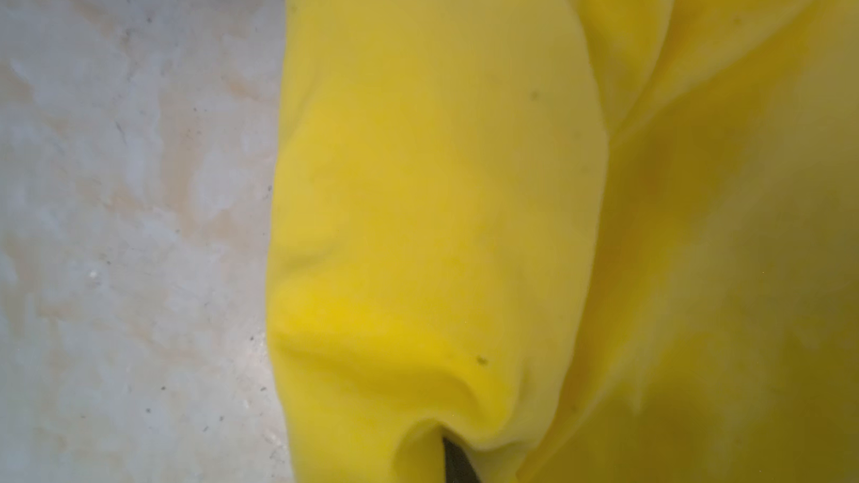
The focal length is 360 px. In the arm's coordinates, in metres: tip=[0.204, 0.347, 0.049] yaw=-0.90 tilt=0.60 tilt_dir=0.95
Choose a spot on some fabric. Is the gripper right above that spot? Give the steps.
Fabric: at (672, 196)
Where the gripper would land: (426, 401)
Offset right in the picture ≈ 0.077 m
Offset up in the picture ≈ 0.065 m
Picture right, in the arm's axes = (cos(yaw), sin(yaw)) = (cos(-0.90), sin(-0.90)) = (0.622, -0.783)
Picture up, in the arm's axes = (-sin(yaw), cos(yaw)) = (0.783, 0.622)
Move = offset right × picture right + offset up × picture up = 0.077 × (0.622, -0.783) + 0.065 × (0.783, 0.622) = (0.099, -0.020) m
Target = tip + move = (0.204, 0.347) + (0.099, -0.020) = (0.303, 0.327) m
Distance to move = √(0.099² + (-0.020)²) = 0.101 m
Lined up (within 0.02 m)? 0.101 ≥ 0.02, so no
